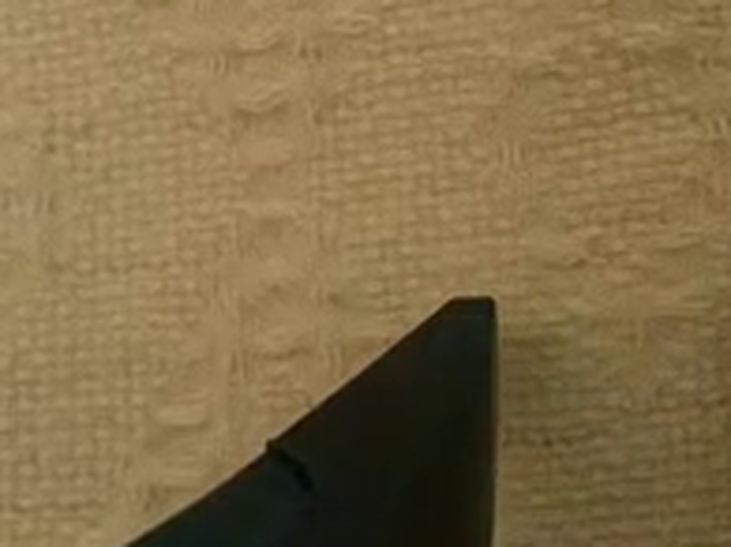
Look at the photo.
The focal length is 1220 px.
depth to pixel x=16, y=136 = 5.6 in.
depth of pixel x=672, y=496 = 4.3 in.
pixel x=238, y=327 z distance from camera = 5.1 in.
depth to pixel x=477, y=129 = 4.7 in.
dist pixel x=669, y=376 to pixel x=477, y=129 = 1.2 in.
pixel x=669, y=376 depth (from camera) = 4.3 in.
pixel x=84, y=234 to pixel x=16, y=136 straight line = 0.6 in.
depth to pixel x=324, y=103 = 5.0 in.
